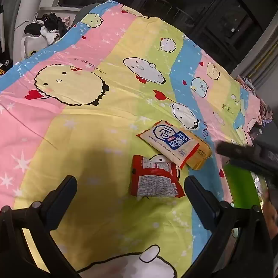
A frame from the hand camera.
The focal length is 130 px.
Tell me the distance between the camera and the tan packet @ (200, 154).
0.219 m
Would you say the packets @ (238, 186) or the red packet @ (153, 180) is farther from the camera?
the packets
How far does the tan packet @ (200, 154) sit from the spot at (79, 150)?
0.199 m
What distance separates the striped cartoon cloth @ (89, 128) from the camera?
0.181 m
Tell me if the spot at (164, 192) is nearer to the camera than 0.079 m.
no
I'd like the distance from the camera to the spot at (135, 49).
0.424 m
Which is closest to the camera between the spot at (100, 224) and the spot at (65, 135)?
the spot at (100, 224)
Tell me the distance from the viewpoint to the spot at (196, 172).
0.240 m
